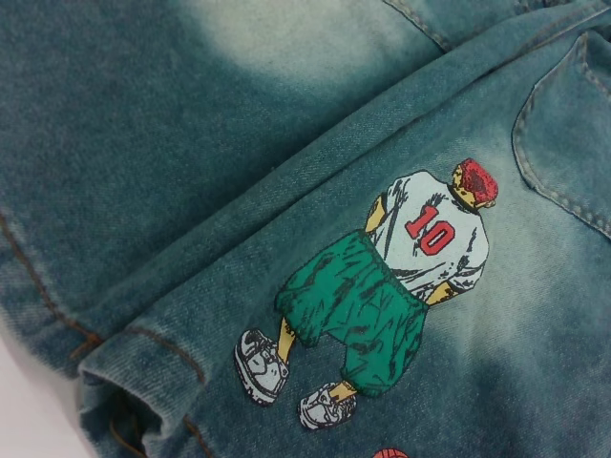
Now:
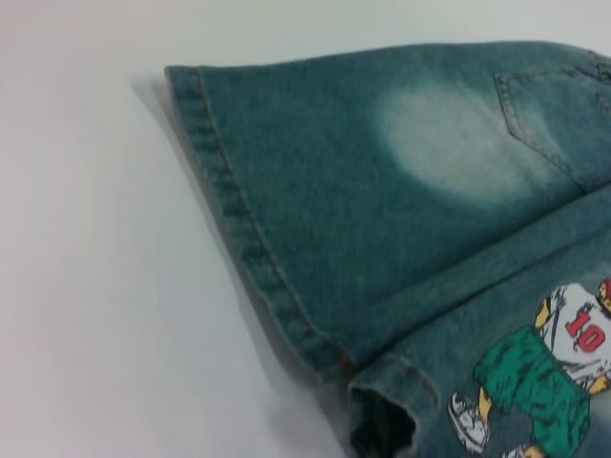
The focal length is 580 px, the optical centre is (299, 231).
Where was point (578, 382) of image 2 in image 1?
[414, 292]
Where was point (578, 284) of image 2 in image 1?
[425, 173]
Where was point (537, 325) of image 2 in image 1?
[369, 229]
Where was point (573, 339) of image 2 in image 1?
[413, 240]
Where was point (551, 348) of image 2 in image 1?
[384, 255]
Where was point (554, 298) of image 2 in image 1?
[392, 193]
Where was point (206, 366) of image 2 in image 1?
out of view
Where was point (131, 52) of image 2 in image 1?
out of view
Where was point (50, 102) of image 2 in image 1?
out of view
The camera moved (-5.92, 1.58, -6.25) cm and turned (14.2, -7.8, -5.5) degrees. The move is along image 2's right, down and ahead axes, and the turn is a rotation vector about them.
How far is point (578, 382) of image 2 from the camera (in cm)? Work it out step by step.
In image 1: (414, 292)
Lens distortion: small
Corrected for the turn = (414, 292) rotated by (-14.2, 7.8, 5.5) degrees = (495, 466)
Disparity in y = 466 - 382 = 84 px
Pixels from centre = 466 - 231 = 235 px
Depth = (focal length * move down - pixels from centre * move ahead) / disparity = (580 * 1.58 - 235 * (-6.25)) / 84 = (916.4 - (-1468.75)) / 84 = 2385.15 / 84 = 28.4 cm
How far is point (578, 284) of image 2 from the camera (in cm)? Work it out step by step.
In image 1: (425, 173)
Lens distortion: small
Corrected for the turn = (425, 173) rotated by (-14.2, 7.8, 5.5) degrees = (511, 335)
Disparity in x = 511 - 578 = -67 px
Pixels from centre = 511 - 299 = 212 px
Depth = (focal length * move right - pixels from centre * move ahead) / disparity = (580 * (-5.92) - 212 * (-6.25)) / (-67) = (-3433.6 - (-1325)) / (-67) = -2108.6 / (-67) = 31.5 cm
